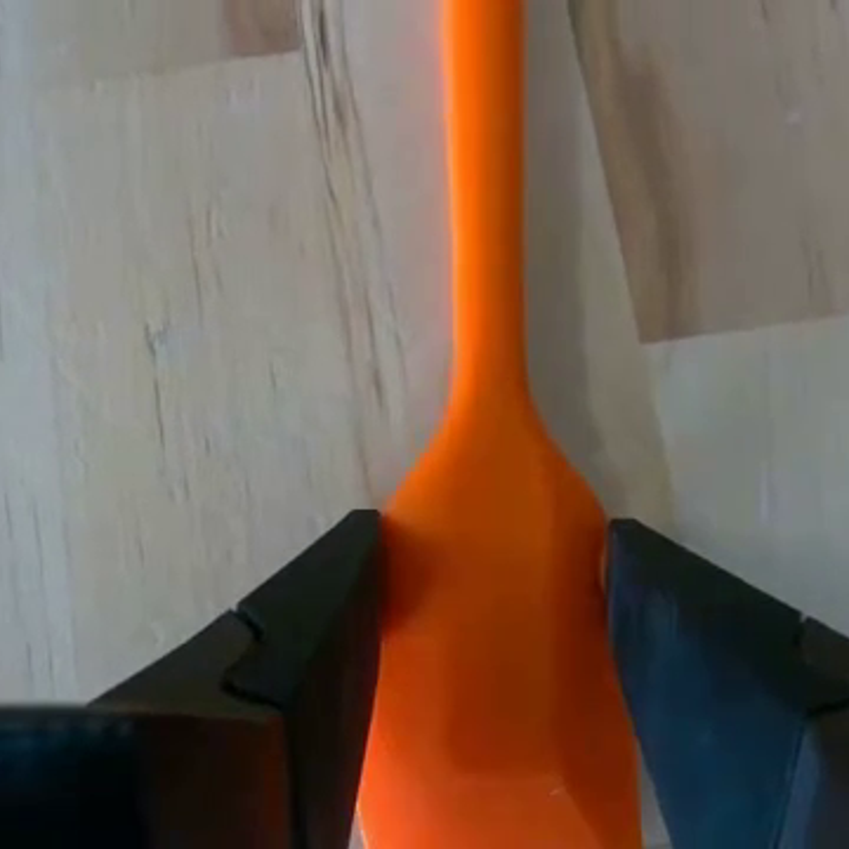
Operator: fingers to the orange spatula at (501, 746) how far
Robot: 2.5 cm.
